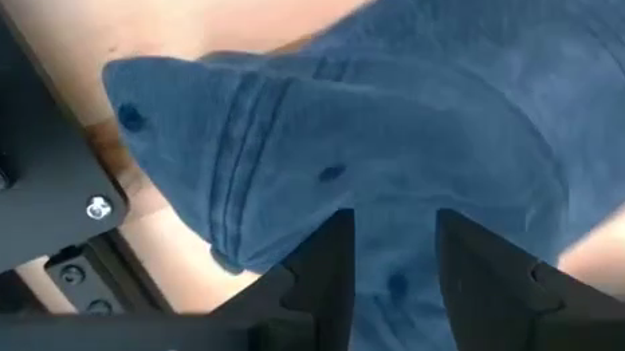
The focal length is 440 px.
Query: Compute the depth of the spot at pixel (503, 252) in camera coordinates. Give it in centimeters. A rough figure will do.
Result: 8
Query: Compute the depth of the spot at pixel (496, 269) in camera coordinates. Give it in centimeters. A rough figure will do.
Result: 7
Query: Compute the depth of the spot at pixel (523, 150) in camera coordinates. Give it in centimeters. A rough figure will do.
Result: 14
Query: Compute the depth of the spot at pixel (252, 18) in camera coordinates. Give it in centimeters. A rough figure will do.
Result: 17
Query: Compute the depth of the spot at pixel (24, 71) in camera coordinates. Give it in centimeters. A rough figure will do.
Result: 16
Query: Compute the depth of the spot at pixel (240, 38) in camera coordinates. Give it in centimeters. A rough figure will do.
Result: 17
